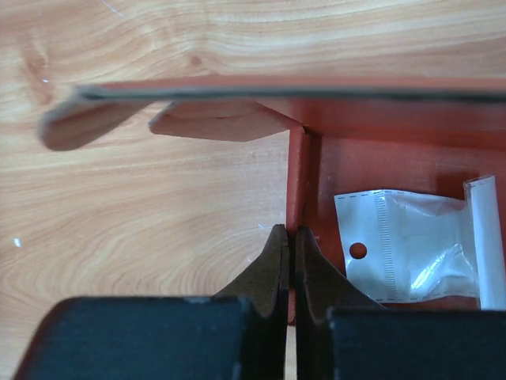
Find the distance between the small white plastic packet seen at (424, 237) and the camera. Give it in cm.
14.0 centimetres, roughly.
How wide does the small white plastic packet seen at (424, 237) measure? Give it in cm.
My estimate is 6.1 centimetres.
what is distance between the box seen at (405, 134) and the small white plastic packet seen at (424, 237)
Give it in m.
Around 0.043 metres.
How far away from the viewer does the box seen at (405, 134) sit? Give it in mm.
Its depth is about 139 millimetres.
